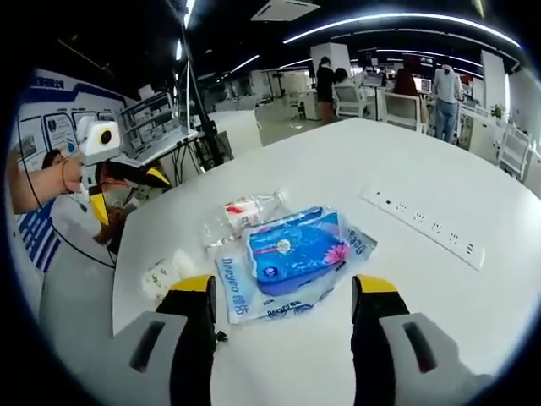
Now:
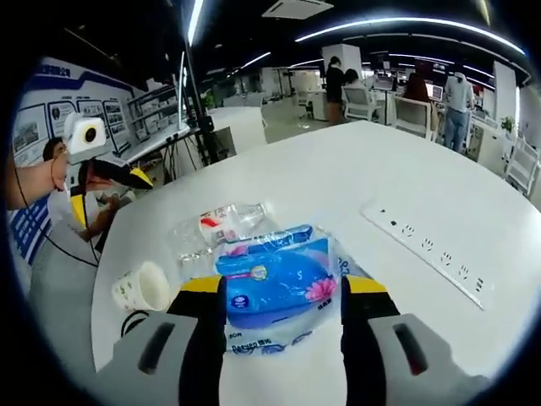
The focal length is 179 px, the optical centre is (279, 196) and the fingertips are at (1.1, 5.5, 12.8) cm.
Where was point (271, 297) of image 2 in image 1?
[296, 265]
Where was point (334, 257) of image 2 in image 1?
[343, 228]
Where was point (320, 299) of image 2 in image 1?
[336, 262]
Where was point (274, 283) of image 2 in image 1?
[297, 253]
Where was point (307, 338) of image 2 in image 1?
[330, 294]
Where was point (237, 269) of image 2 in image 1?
[266, 244]
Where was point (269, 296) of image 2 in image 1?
[294, 264]
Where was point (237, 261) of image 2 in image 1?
[265, 236]
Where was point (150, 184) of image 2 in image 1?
[166, 183]
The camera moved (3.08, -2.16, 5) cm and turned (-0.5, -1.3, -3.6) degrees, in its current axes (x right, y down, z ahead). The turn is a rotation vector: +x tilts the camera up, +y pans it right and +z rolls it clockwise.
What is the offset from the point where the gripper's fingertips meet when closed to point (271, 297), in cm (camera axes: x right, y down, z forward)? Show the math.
Same point in image 1: (296, 265)
Lens distortion: too large to triangulate
Estimated depth ≈ 17.6 cm
Right of the camera ≈ -0.9 cm
Down from the camera ≈ 11.2 cm
From the fingertips = (right, down, depth) − fingertips = (-0.9, 11.2, 17.6) − (1.1, 5.5, 12.8) = (-2.0, 5.7, 4.8) cm
Would closing now pinch that exact spot? no
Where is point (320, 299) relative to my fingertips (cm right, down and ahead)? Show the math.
Same point in image 1: (336, 262)
Lens distortion: too large to triangulate
Estimated depth ≈ 16.8 cm
Right of the camera ≈ 4.5 cm
Down from the camera ≈ 11.3 cm
From the fingertips = (right, down, depth) − fingertips = (4.5, 11.3, 16.8) − (1.1, 5.5, 12.8) = (3.4, 5.8, 4.0) cm
Would closing now pinch that exact spot? no
